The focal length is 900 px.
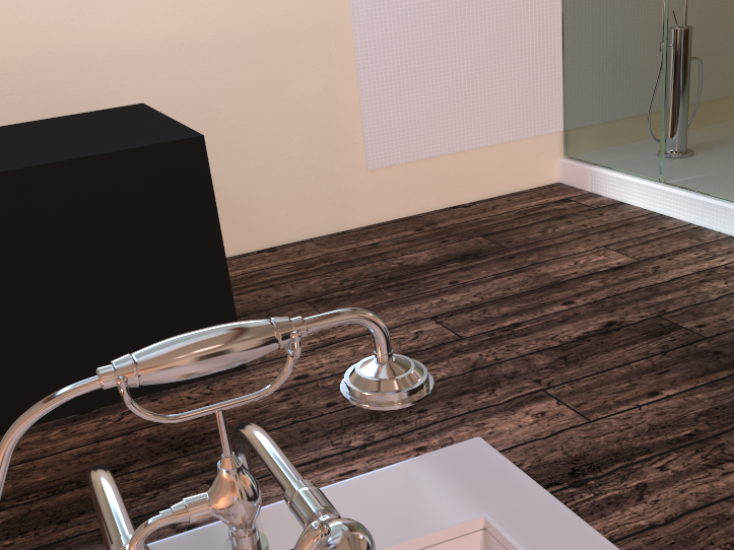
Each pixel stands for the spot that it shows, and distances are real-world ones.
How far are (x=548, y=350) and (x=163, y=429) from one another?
119cm

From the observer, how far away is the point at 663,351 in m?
2.76

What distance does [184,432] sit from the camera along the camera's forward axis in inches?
99.5

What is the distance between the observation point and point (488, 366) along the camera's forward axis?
2755mm

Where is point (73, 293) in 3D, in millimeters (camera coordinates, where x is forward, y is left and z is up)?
(2538, 841, -54)

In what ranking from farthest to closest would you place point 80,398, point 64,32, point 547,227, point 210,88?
point 547,227, point 210,88, point 64,32, point 80,398

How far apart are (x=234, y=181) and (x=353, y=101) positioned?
636 millimetres

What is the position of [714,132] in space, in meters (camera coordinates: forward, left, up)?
(3.61, -1.36, 0.56)

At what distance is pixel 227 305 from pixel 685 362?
1.37 m

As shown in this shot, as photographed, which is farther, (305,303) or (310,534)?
(305,303)

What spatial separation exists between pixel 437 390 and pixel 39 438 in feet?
3.82

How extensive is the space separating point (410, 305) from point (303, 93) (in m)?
1.14

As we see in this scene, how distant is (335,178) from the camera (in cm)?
402

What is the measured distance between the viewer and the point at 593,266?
346 centimetres

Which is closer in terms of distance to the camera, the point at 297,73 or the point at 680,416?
the point at 680,416

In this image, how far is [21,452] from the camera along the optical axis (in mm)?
2498

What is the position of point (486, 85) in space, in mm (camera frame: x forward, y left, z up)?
(4206, -553, 878)

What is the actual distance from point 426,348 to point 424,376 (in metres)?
2.24

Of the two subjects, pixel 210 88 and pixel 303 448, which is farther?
pixel 210 88

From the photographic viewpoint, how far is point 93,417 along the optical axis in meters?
2.65

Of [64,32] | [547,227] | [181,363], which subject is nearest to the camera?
[181,363]

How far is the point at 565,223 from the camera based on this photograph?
3.95m

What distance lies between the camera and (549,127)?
443cm
